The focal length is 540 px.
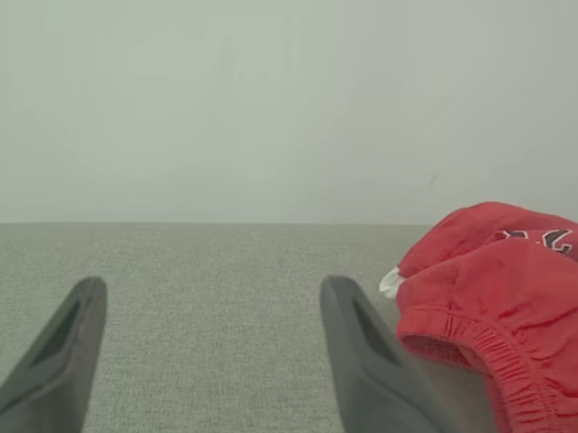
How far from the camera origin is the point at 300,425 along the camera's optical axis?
0.884ft

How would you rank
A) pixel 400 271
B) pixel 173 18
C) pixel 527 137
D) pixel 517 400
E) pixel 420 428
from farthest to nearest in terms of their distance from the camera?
pixel 527 137
pixel 173 18
pixel 400 271
pixel 517 400
pixel 420 428

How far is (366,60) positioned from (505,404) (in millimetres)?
489

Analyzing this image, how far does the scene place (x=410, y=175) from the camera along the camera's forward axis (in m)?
0.715

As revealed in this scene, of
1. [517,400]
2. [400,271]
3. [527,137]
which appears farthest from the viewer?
[527,137]

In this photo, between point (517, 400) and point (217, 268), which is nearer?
point (517, 400)

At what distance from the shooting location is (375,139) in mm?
692

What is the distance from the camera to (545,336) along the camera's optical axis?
0.844 feet

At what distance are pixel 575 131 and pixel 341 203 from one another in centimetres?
29.8

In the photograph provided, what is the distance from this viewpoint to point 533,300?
270mm

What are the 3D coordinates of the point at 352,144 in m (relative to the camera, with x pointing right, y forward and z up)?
(0.075, 0.689, 0.086)

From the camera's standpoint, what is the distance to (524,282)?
278 millimetres

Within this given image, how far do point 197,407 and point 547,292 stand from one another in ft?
0.597

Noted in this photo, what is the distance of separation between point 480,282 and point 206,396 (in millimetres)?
157

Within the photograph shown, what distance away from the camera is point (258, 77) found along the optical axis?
64.4cm

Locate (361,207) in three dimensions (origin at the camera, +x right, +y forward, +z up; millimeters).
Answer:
(91, 718, 10)

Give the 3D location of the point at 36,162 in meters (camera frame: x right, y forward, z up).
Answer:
(-0.309, 0.631, 0.069)

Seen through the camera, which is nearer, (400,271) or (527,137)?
(400,271)

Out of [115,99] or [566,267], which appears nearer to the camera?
[566,267]

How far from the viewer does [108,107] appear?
62.7cm

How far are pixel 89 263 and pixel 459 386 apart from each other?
0.916ft

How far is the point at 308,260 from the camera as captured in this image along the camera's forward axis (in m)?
0.436

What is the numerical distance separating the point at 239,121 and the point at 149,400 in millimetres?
439
